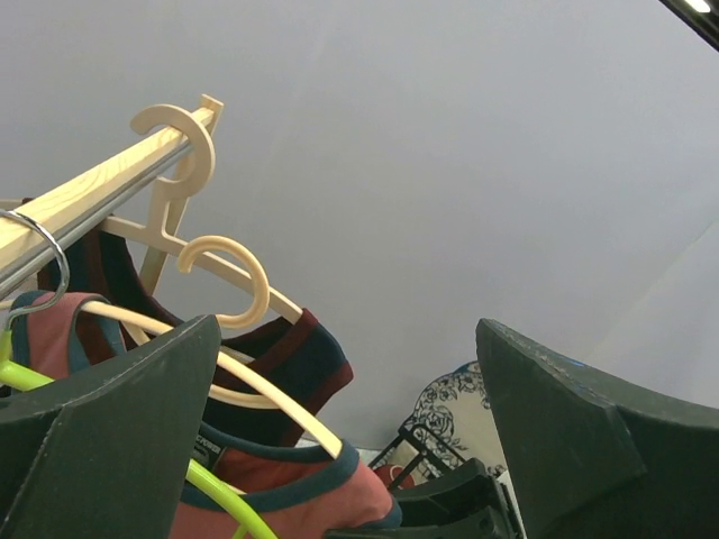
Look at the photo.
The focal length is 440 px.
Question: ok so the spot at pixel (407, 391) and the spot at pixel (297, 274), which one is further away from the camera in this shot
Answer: spot at pixel (407, 391)

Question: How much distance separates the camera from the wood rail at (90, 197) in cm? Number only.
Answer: 25.2

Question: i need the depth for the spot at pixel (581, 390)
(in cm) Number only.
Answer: 8.5

